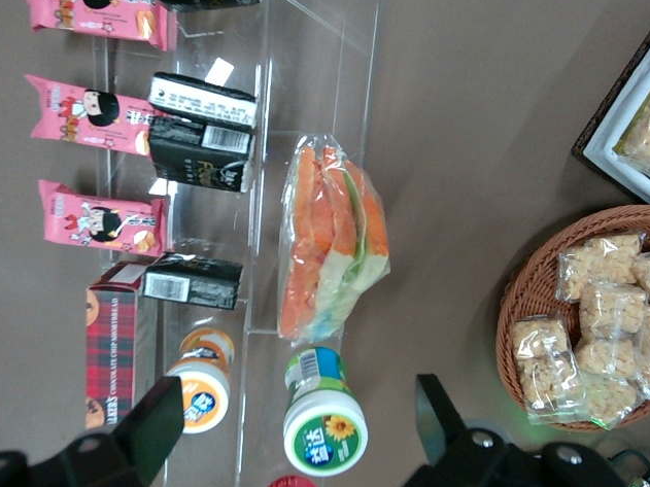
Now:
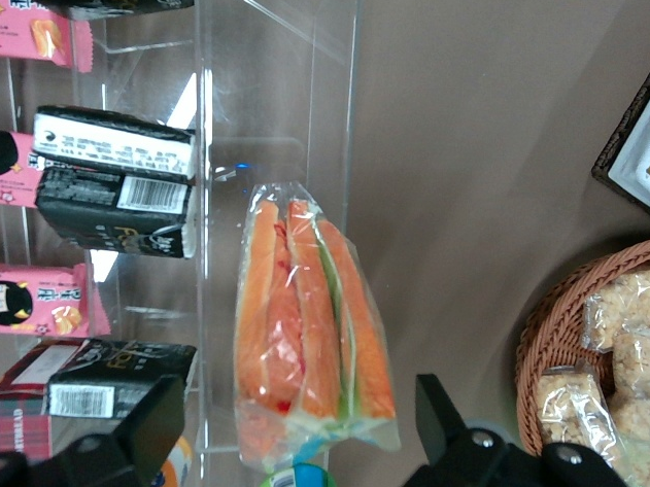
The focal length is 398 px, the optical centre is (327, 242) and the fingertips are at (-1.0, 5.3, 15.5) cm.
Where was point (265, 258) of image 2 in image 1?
[307, 178]
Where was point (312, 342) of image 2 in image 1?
[339, 220]
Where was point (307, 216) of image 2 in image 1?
[335, 157]
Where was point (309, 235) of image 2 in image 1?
[337, 168]
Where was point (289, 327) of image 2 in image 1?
[325, 212]
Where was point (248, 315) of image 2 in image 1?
[299, 205]
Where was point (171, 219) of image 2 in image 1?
[238, 157]
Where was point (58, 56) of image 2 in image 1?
[153, 38]
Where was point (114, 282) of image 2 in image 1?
[178, 218]
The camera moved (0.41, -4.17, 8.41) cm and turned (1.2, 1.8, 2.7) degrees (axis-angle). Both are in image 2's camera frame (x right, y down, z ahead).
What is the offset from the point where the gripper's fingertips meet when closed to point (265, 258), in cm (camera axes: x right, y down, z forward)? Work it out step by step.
Same point in image 1: (307, 178)
Lens distortion: small
Without the rotation = (307, 178) rotated by (-1.2, -1.8, -2.7) degrees = (292, 188)
Shift in y = 188 - 258 = -70 px
Pixels from centre = 188 - 242 = -54 px
Depth = (focal length * move down - pixels from centre * move ahead) / shift = (398 * (-4.17) - (-54) * 8.41) / (-70) = (-1659.66 - (-454.14)) / (-70) = -1205.52 / (-70) = 17.2 cm
Right of the camera = (x - centre x) * depth / focal length = (265 - 327) * 17.2 / 398 = -2.7 cm
Down from the camera = (y - centre y) * depth / focal length = (258 - 242) * 17.2 / 398 = 0.7 cm
From the fingertips = (right, down, depth) - fingertips = (-2.7, 0.7, 17.2) - (-1.0, 5.3, 15.5) = (-1.7, -4.6, 1.7) cm
Between the fingers? no
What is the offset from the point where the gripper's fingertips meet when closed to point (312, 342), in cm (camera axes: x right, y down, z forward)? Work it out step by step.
Same point in image 1: (339, 220)
Lens distortion: small
Without the rotation = (339, 220) rotated by (-1.2, -1.8, -2.7) degrees = (326, 228)
Shift in y = 228 - 342 = -114 px
Pixels from centre = 228 - 242 = -14 px
Depth = (focal length * move down - pixels from centre * move ahead) / shift = (398 * (-4.17) - (-14) * 8.41) / (-114) = (-1659.66 - (-117.74)) / (-114) = -1541.92 / (-114) = 13.5 cm
Right of the camera = (x - centre x) * depth / focal length = (312 - 327) * 13.5 / 398 = -0.5 cm
Down from the camera = (y - centre y) * depth / focal length = (342 - 242) * 13.5 / 398 = 3.4 cm
From the fingertips = (right, down, depth) - fingertips = (-0.5, 3.4, 13.5) - (-1.0, 5.3, 15.5) = (0.5, -1.9, -2.0) cm
Between the fingers? no
